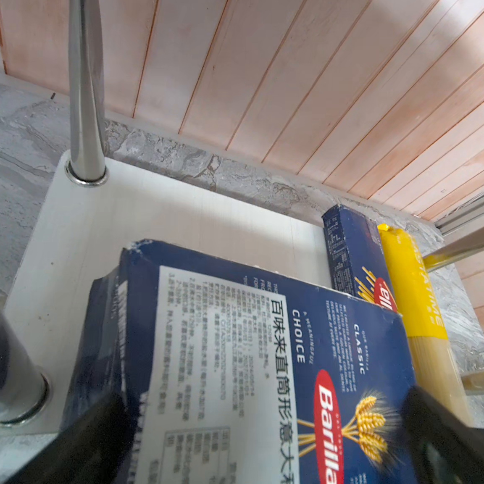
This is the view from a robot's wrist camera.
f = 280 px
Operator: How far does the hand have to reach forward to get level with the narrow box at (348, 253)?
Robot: 0.220m
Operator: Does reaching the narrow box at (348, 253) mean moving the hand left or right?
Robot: right
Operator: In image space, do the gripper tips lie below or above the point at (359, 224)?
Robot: below
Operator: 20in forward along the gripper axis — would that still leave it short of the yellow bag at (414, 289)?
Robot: no
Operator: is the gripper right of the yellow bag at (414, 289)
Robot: no
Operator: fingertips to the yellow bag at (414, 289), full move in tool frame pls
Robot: right: 0.202m, down: 0.129m, forward: 0.244m
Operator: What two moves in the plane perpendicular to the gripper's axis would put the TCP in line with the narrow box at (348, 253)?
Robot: right: 0.100m, down: 0.066m
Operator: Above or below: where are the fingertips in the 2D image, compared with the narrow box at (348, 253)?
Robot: below
